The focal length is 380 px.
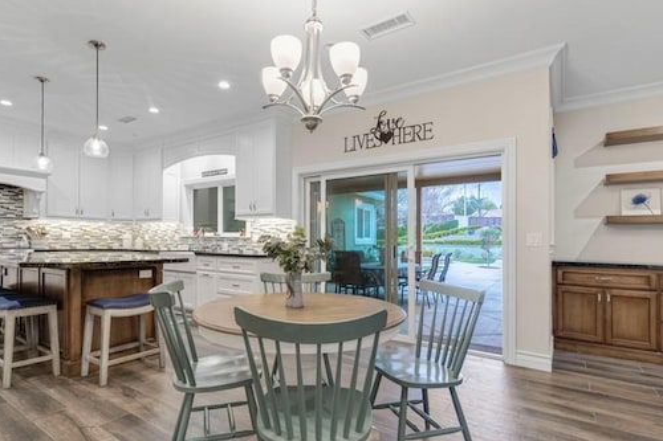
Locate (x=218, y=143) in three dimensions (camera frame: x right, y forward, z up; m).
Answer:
(-1.70, 5.58, 1.14)

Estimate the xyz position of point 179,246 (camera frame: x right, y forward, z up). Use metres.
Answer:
(-2.74, 6.59, -0.48)

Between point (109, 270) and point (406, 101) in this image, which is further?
point (406, 101)

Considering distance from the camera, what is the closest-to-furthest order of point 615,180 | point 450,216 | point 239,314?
point 239,314 < point 615,180 < point 450,216

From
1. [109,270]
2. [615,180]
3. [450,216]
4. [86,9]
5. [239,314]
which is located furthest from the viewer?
[450,216]

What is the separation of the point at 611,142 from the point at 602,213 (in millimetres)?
772

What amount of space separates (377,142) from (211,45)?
6.65 ft

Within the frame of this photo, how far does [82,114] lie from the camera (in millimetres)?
4944

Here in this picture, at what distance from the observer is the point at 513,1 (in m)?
2.76

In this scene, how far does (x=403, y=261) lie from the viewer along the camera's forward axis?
4.28 metres

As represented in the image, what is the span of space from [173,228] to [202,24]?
4.47 meters

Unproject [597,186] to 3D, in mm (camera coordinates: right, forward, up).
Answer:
(2947, 4366, 373)

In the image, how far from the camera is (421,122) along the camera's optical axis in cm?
413

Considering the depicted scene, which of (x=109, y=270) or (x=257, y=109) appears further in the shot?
(x=257, y=109)

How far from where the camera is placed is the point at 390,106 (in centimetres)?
434

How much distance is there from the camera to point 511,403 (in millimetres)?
2661

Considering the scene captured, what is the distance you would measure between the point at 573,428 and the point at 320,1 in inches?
127

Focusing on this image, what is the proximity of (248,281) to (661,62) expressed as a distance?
4.73 meters

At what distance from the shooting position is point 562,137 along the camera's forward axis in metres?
4.56

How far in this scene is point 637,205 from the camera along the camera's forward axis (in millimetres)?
4168

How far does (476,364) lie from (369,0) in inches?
125

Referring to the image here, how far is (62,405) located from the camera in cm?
239
